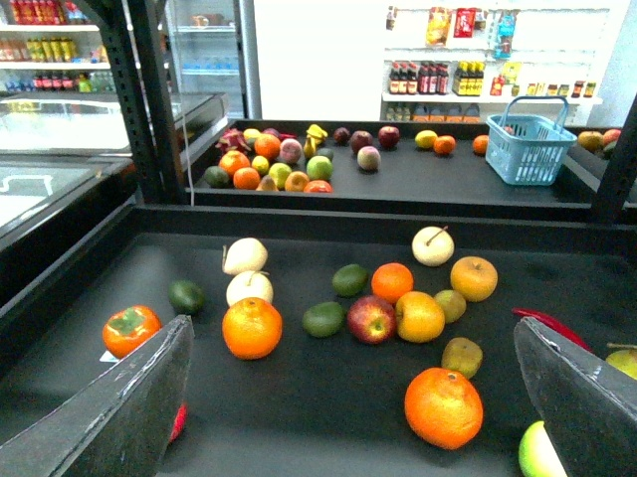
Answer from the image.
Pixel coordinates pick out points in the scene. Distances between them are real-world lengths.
**Let me check the distance from the spot at (276,431) to the spot at (195,227). Round it.**
58 cm

**Let me check the distance from the spot at (301,360) to the spot at (60,252). Round it.**
52 cm

**Let me check the distance from the spot at (515,176) to the spot at (530,130). Round it.**
26 cm

**What distance separates the spot at (530,130) from the camera? Round it.**
137 cm

